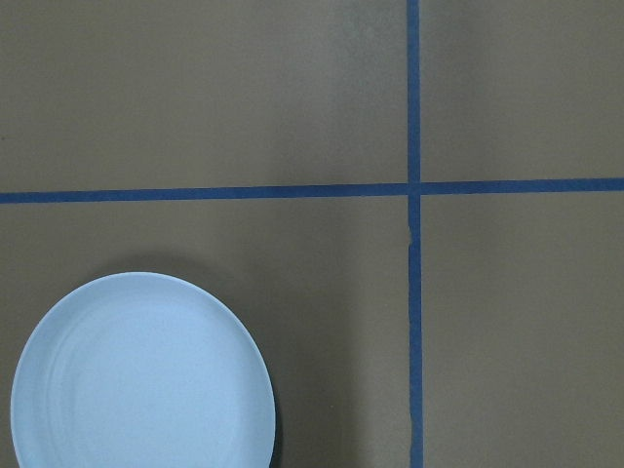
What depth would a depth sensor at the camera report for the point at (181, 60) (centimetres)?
The distance from the camera to the point at (181, 60) is 40.3 centimeters.
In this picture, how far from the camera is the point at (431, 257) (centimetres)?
The distance from the camera to the point at (431, 257) is 36.3 centimeters.
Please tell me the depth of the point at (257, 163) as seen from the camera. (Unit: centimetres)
The point at (257, 163) has a depth from the camera of 38.8 centimeters.
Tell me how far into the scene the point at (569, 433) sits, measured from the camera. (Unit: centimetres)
The image puts the point at (569, 433) at a depth of 34.2 centimeters.
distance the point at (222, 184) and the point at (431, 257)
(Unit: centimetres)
The distance from the point at (222, 184) to the point at (431, 257) is 18.7 centimeters.
